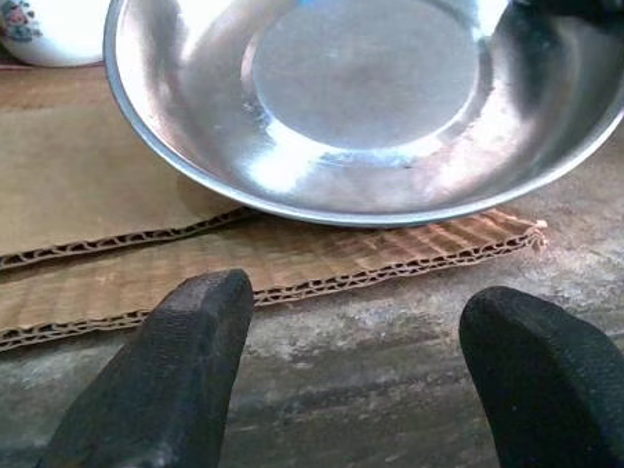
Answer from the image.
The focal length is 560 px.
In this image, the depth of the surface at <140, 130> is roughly 18.3 cm.
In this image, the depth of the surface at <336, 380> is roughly 13.6 cm.
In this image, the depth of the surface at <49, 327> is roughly 14.2 cm.
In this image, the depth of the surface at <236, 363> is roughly 10.3 cm.
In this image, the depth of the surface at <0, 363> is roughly 13.7 cm.
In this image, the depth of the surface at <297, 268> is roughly 16.2 cm.
